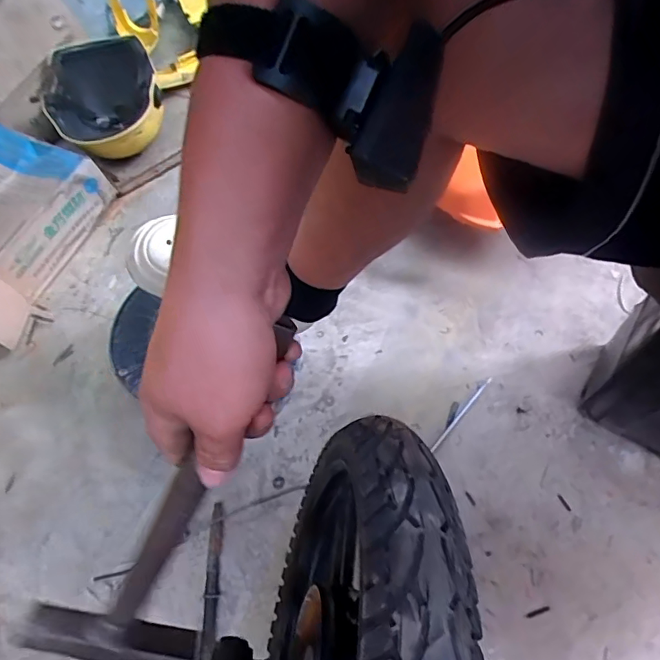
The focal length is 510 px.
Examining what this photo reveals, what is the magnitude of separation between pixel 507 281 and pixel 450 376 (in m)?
0.293

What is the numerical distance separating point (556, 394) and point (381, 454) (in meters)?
0.594

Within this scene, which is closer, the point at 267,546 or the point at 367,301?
the point at 267,546

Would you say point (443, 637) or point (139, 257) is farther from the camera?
point (139, 257)

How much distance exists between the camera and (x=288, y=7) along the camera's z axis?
193 mm

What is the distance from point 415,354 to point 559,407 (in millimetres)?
241

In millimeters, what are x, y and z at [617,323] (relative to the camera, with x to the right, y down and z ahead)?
(494, -12, 870)

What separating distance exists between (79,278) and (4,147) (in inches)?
12.51

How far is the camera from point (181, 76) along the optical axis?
1304 mm

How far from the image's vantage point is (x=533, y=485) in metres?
0.750

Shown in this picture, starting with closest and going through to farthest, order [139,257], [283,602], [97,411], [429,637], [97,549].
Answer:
[429,637] < [283,602] < [139,257] < [97,549] < [97,411]

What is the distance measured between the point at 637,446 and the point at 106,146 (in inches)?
43.32

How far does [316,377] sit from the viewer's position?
84.3 cm

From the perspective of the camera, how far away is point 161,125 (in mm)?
1093

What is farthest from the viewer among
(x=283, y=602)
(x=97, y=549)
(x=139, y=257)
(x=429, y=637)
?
(x=97, y=549)

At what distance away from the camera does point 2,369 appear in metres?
0.888

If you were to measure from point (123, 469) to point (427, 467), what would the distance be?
0.625 meters

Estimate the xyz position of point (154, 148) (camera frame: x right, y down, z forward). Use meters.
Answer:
(-0.389, -0.402, 1.122)

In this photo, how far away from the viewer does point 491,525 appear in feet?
2.388

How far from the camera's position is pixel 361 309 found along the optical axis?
0.909 meters

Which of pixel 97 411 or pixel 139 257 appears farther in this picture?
pixel 97 411

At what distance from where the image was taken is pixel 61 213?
3.078 feet

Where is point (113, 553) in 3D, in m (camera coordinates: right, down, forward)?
(-0.307, 0.316, 0.718)
